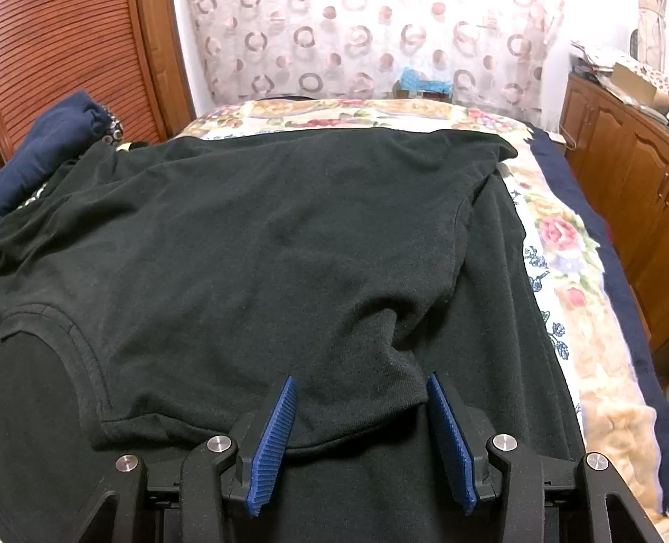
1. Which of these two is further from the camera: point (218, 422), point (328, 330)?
point (328, 330)
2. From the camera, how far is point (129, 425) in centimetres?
11 cm
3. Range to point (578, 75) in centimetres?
126 cm
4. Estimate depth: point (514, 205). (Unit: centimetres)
19 cm
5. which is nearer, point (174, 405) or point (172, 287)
point (174, 405)
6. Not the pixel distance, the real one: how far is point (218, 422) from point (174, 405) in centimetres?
2 cm
